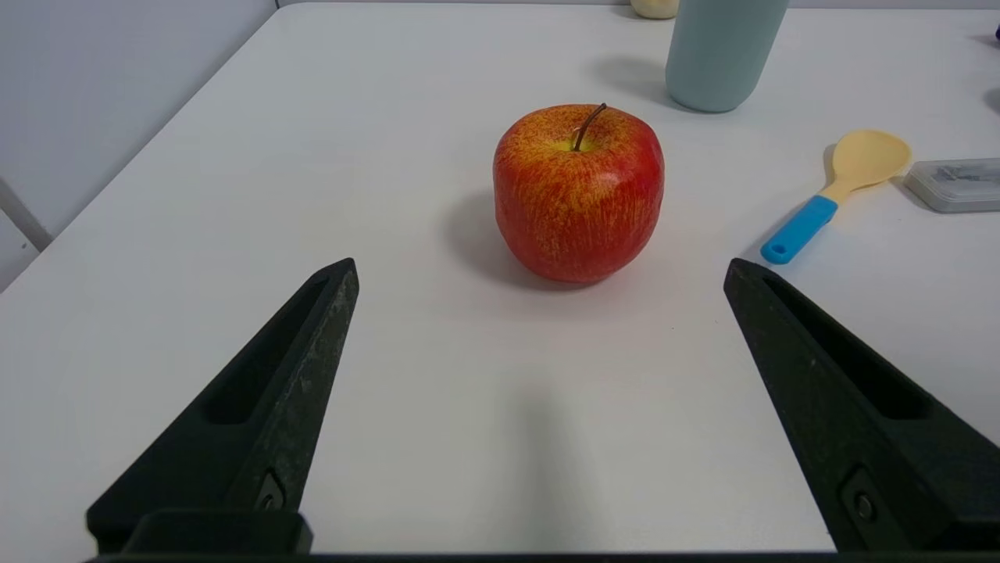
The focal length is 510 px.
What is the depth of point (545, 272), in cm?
23.1
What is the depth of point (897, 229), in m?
0.28
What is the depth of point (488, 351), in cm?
21.8
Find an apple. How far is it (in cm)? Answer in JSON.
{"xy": [578, 159], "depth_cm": 20.3}
